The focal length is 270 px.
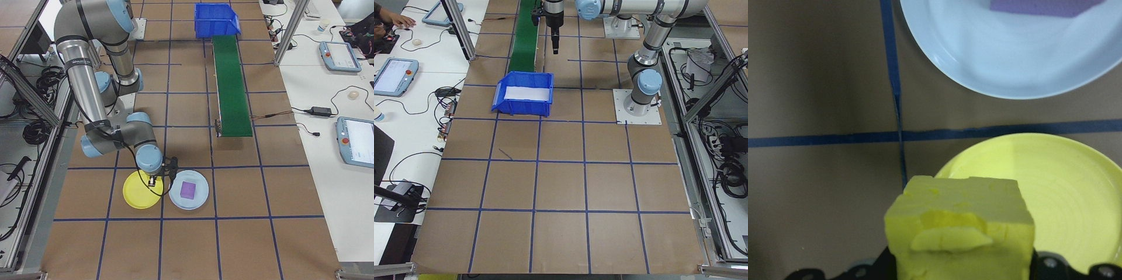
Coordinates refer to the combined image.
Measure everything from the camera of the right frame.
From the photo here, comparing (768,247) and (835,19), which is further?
(768,247)

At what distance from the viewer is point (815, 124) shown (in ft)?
0.880

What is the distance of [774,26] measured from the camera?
0.826 feet

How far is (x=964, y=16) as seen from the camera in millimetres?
217

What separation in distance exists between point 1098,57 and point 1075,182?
0.104 metres

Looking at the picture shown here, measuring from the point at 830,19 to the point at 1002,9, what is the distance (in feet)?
0.489

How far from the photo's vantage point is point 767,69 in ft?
0.869

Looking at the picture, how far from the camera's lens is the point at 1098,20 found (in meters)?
0.202

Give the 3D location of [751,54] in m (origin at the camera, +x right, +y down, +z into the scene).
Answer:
(-0.183, -0.084, 0.264)

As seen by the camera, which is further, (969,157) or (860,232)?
(860,232)

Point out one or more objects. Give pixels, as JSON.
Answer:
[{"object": "yellow block", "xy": [961, 224]}]

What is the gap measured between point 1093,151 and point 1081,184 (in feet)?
0.111

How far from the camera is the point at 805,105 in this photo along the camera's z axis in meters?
0.265

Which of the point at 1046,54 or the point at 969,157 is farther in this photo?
the point at 969,157

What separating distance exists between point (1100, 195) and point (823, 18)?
0.289m

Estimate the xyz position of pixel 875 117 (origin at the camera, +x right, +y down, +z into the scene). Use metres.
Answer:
(-0.058, -0.021, 0.254)

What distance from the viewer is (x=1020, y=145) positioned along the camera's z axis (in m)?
0.232

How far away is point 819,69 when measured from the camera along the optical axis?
0.253 metres
